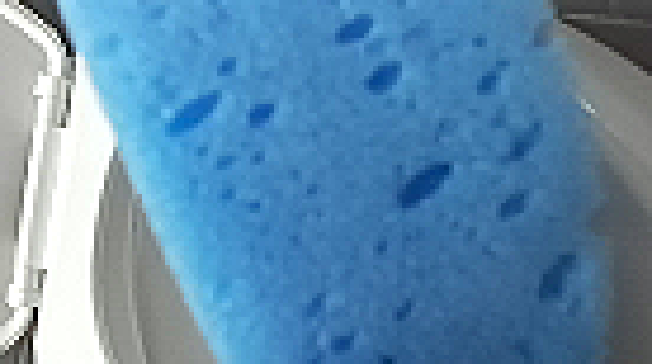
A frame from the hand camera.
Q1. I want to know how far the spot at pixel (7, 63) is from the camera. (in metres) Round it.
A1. The camera is 0.36 m from the spot at pixel (7, 63).

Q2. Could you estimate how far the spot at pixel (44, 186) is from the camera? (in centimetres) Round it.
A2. Somewhere near 36 cm.

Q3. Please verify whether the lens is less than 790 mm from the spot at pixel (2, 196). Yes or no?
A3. yes

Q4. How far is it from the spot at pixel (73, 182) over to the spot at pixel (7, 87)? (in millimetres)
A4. I'd say 103 mm.

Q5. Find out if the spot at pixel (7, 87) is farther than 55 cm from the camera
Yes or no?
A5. no

